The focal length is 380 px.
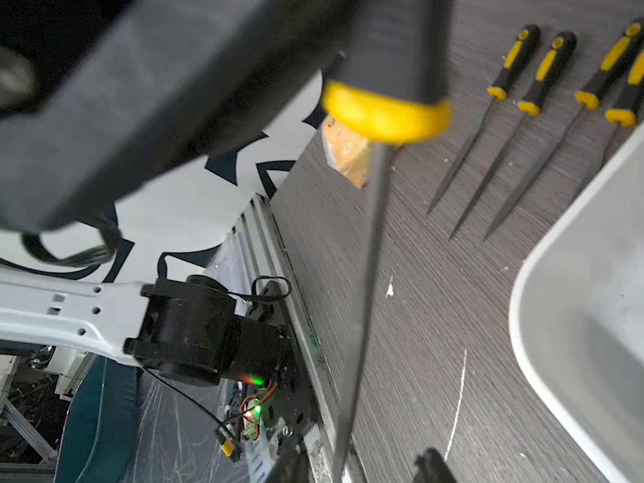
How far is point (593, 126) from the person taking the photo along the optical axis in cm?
24.9

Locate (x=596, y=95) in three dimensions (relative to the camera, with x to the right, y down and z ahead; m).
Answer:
(0.190, -0.094, 0.242)

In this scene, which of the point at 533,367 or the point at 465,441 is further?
the point at 465,441

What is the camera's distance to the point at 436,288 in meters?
0.31

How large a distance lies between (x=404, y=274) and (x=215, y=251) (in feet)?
1.53

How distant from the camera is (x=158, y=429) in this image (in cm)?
63.2

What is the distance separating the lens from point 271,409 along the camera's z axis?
1.338 feet

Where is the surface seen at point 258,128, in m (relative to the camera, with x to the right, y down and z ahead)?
(-0.012, -0.020, 0.076)

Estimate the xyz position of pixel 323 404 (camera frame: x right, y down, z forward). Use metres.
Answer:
(0.003, 0.147, 0.365)

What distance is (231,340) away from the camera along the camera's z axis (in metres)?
0.39

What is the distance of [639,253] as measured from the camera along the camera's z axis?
0.19 meters

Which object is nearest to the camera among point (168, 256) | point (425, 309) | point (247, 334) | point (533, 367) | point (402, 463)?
point (533, 367)

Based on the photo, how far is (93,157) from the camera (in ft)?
0.19

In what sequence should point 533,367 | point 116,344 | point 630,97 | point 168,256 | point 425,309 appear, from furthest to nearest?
point 168,256 > point 116,344 > point 425,309 > point 630,97 > point 533,367

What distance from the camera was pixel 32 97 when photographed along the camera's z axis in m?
0.06

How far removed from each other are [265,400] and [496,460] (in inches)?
10.20

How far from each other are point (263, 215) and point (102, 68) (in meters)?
0.58

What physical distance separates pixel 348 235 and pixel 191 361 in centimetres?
20.0

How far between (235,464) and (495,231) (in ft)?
1.19

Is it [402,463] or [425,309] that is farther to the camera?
[425,309]

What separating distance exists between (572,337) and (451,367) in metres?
0.10

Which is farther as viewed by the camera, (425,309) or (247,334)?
(247,334)

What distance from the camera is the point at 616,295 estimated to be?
0.641ft
